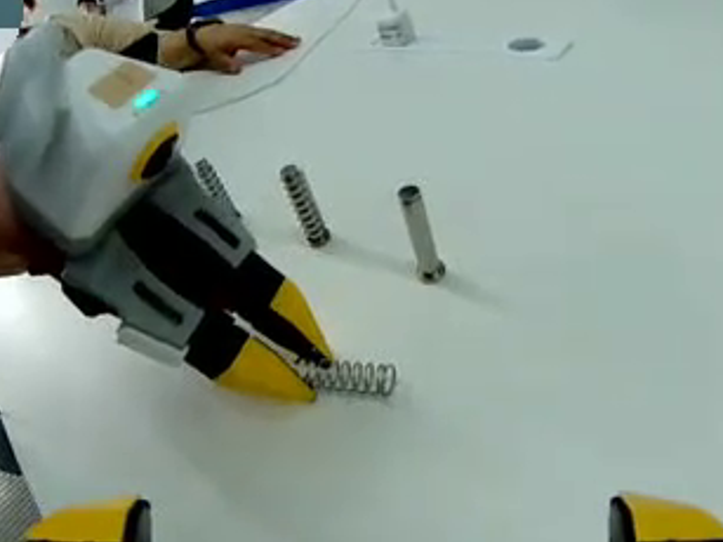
How much farther than the surface at (377, 291) is the surface at (434, 100) from the camera?
0.152m
What depth does the camera see the surface at (163, 474) at?
0.231m
Please verify whether the lens is less than 0.3m from the surface at (396, 496).
yes
What is the distance between the camera and the surface at (199, 137)?
0.547m
